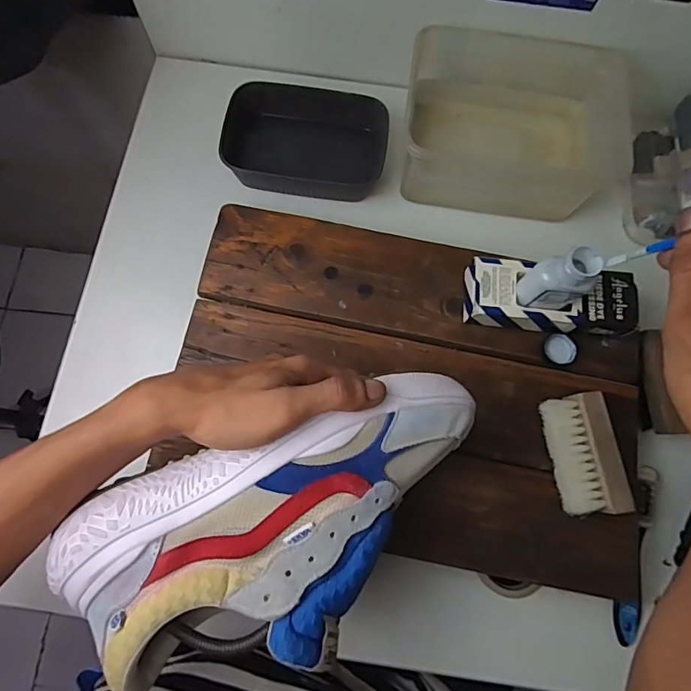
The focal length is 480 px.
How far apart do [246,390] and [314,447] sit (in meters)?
0.055

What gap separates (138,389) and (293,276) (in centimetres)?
20.3

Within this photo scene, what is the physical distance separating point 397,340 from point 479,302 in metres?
0.080

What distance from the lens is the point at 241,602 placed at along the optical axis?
0.286 metres

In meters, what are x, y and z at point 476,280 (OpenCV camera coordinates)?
(0.115, -0.058, 0.424)

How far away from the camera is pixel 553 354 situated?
1.446ft

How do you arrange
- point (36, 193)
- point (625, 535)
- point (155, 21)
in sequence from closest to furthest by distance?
point (625, 535) → point (155, 21) → point (36, 193)

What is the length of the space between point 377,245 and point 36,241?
1235 millimetres

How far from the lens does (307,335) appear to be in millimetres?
444

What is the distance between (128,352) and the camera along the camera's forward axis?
1.745ft

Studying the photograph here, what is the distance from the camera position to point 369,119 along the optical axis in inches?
19.85

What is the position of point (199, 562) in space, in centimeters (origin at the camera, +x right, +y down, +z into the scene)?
(-8.9, 13.1, 29.3)

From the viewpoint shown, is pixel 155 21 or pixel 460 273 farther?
pixel 155 21

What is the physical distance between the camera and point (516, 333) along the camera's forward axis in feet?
1.463

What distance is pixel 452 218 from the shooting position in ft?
1.809

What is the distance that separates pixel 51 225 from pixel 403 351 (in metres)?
1.204

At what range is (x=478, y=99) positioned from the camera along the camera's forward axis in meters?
0.536

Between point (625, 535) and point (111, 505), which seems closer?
point (111, 505)

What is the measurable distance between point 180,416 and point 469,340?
27.1 centimetres

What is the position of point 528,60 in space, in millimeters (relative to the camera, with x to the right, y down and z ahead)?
(195, -304, 501)

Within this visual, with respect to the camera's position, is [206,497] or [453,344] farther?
[453,344]

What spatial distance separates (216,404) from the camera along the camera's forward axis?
284mm

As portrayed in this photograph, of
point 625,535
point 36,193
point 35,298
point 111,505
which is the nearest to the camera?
point 111,505
